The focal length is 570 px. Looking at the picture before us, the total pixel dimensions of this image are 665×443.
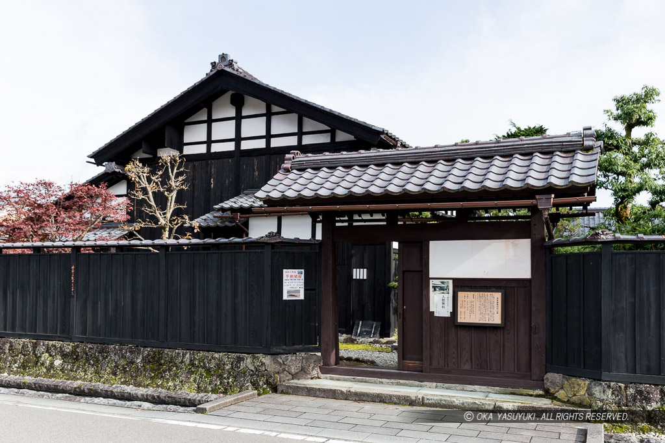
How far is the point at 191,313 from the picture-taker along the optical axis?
10812mm

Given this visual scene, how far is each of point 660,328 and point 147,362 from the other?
28.9 ft

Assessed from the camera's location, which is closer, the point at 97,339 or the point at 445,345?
the point at 445,345

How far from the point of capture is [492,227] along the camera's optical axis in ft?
30.9

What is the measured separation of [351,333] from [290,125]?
6780 millimetres

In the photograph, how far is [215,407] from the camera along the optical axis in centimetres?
883

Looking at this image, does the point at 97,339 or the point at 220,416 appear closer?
the point at 220,416

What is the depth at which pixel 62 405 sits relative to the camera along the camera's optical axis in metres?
9.87

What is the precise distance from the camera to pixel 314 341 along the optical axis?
10.5 m

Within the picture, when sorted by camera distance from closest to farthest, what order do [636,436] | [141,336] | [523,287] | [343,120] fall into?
[636,436] → [523,287] → [141,336] → [343,120]

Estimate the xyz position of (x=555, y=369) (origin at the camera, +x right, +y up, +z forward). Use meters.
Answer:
(3.42, -2.27, 8.73)

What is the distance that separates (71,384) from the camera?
11039 mm

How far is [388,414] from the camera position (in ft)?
27.6

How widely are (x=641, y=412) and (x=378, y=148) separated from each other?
11.1 m

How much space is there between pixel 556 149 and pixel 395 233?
9.97ft

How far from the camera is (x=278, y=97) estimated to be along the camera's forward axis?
17.6m

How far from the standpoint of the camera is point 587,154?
917 centimetres

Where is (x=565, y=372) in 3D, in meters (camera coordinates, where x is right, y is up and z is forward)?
(3.50, -2.27, 8.54)

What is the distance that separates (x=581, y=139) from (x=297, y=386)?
633 centimetres

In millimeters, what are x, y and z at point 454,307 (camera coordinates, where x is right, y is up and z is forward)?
(2071, -1461, 9633)

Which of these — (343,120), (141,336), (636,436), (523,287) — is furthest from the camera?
(343,120)

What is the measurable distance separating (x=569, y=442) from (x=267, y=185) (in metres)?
6.60

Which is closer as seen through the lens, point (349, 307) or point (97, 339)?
point (97, 339)
